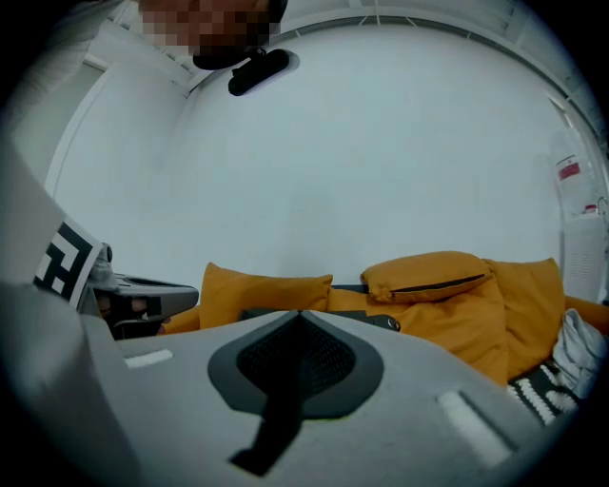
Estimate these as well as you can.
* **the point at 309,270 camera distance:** 0.53 m.
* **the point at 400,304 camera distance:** 0.29 m.
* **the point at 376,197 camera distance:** 0.45 m.
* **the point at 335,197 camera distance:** 0.50 m.
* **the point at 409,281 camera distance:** 0.28 m.
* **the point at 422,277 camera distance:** 0.27 m.
